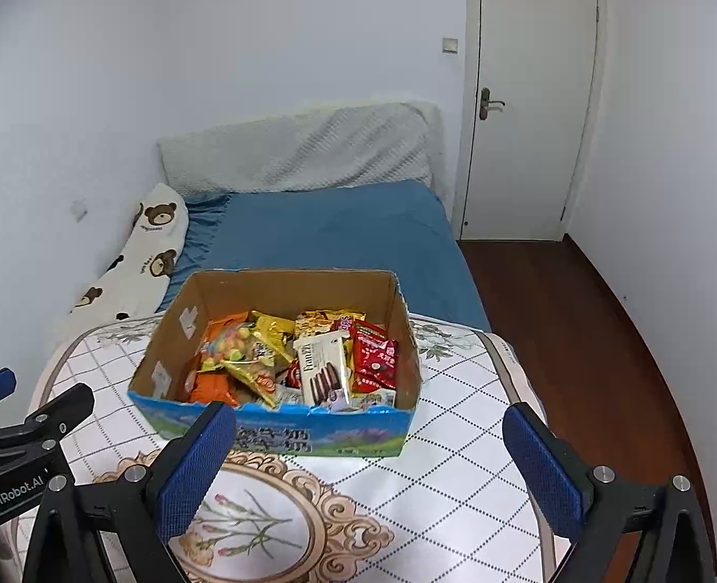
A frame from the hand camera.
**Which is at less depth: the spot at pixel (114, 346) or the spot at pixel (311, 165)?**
The spot at pixel (114, 346)

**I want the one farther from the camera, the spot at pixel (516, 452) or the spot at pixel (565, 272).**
The spot at pixel (565, 272)

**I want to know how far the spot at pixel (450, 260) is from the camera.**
112.5 centimeters

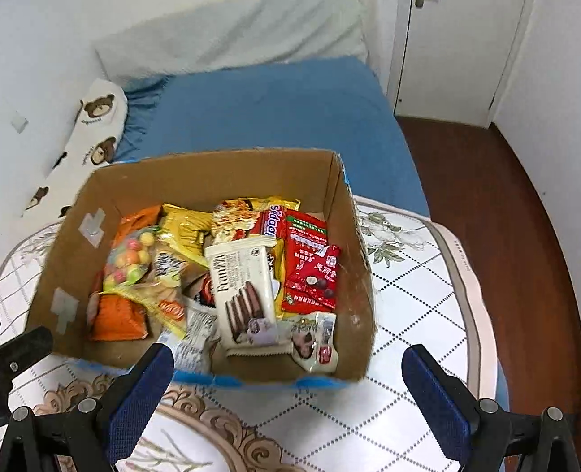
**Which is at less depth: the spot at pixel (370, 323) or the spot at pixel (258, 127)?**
The spot at pixel (370, 323)

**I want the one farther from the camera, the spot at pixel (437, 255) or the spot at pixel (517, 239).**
The spot at pixel (517, 239)

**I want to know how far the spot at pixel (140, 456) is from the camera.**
19.4 centimeters

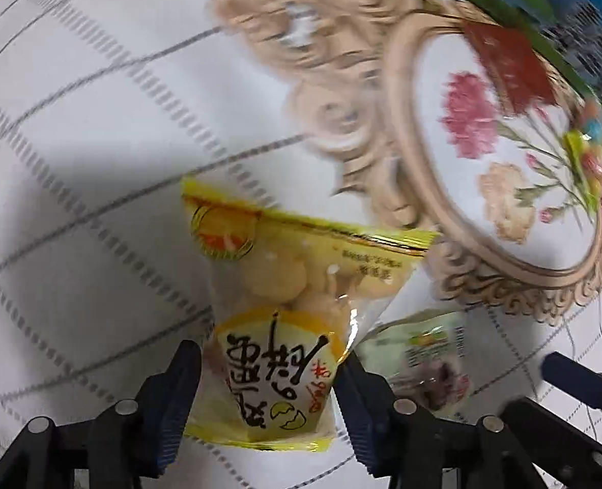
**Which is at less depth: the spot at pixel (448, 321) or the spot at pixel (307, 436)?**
The spot at pixel (307, 436)

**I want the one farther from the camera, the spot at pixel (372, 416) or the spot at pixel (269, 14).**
The spot at pixel (269, 14)

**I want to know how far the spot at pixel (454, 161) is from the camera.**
13.0 centimeters

